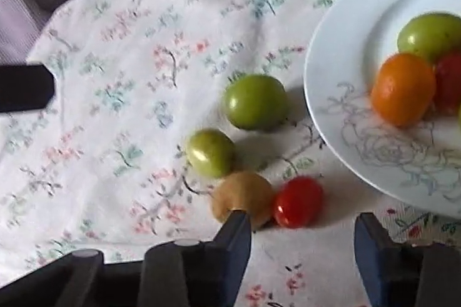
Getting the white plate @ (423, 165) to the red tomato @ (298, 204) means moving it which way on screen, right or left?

left

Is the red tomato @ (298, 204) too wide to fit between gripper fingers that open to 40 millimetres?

no

